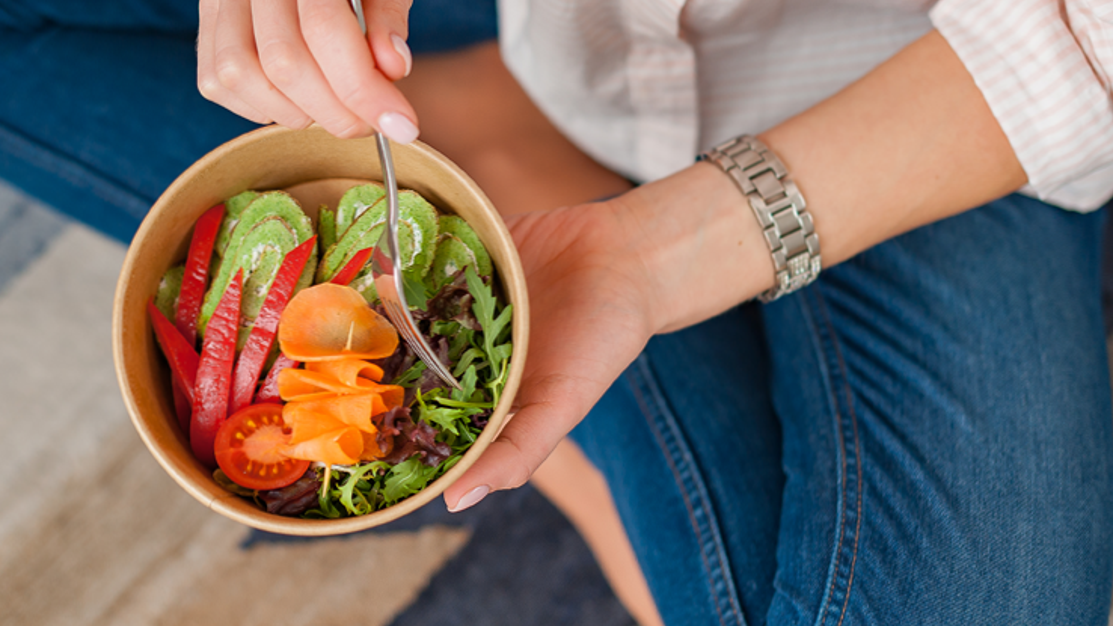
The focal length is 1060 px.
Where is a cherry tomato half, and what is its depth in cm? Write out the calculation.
Pixel: (257, 448)
Edges: (234, 414), (282, 486)
Apparent size = sqrt((282 - 234)^2 + (486 - 414)^2) = 87 px
Actual size: about 3.0 cm
Distance = focal length * actual size / apparent size = 1060 * 3.0 / 87 = 36.6 cm
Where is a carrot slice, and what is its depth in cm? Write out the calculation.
Pixel: (334, 326)
Edges: (281, 319), (398, 335)
Apparent size = sqrt((398 - 281)^2 + (335 - 319)^2) = 118 px
Actual size: about 4.0 cm
Distance = focal length * actual size / apparent size = 1060 * 4.0 / 118 = 35.9 cm
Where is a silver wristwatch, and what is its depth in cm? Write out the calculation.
Pixel: (774, 211)
Edges: (739, 136), (807, 284)
Apparent size = sqrt((807 - 739)^2 + (284 - 136)^2) = 163 px
Actual size: about 6.8 cm
Distance = focal length * actual size / apparent size = 1060 * 6.8 / 163 = 44.2 cm
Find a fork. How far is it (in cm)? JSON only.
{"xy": [391, 233], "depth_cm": 35.8}
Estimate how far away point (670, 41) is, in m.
0.480
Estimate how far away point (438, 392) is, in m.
0.376
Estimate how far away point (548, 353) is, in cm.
39.8
